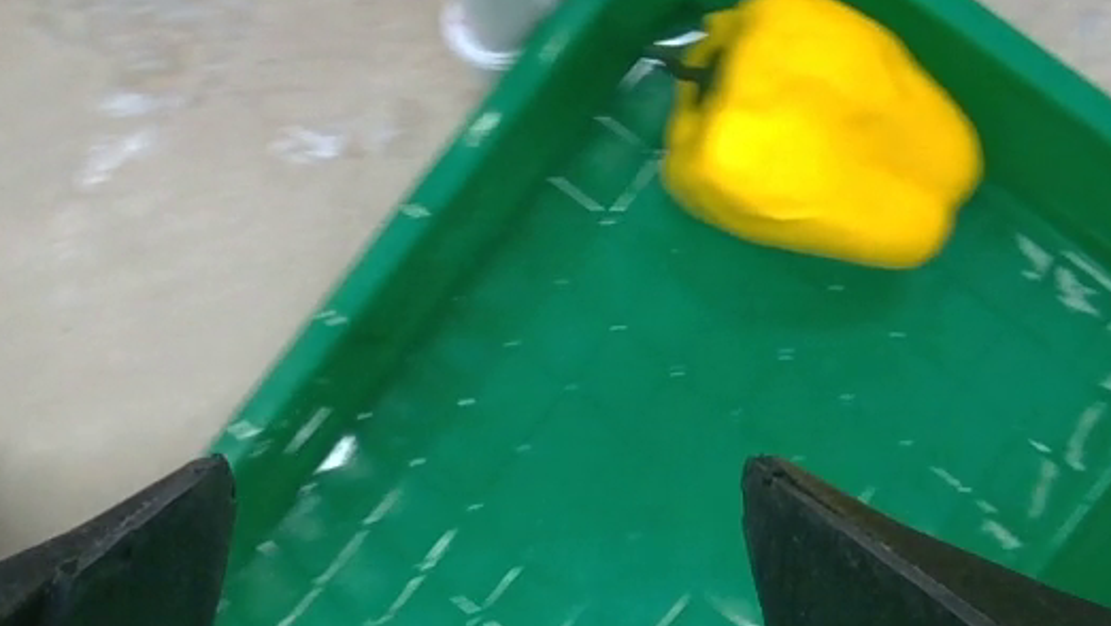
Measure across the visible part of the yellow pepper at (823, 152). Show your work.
Physical size: about 6.8 cm
Endpoints: (804, 251), (852, 7)
Size in pixels = sqrt((852 - 804)^2 + (251 - 7)^2) = 249 px
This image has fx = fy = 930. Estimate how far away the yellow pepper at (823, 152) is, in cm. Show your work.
Distance = focal length * physical size / size in pixels = 930 * 6.8 / 249 = 25.4 cm
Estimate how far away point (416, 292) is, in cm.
29.7
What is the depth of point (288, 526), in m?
0.328
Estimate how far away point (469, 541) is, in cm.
32.2
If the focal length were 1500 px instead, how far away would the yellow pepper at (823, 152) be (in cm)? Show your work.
Distance = focal length * physical size / size in pixels = 1500 * 6.8 / 249 = 41.0 cm
